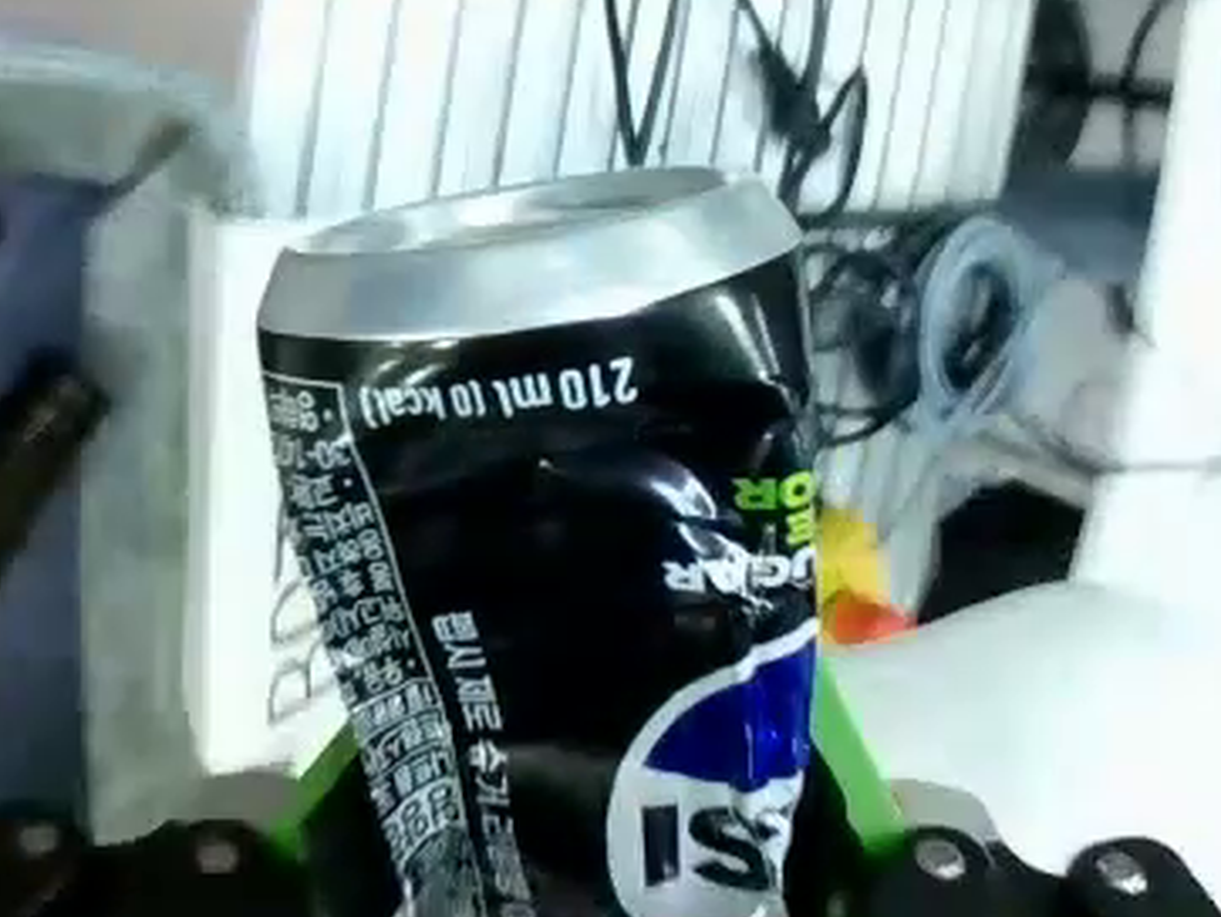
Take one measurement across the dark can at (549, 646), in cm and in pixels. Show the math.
Real size ≈ 4.2 cm
Endpoints: (339, 671), (814, 616)
Apparent size = √((814 - 339)² + (671 - 616)²) = 478 px
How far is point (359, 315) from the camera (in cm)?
9.7
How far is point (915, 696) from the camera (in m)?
0.29
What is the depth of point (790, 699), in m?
0.10
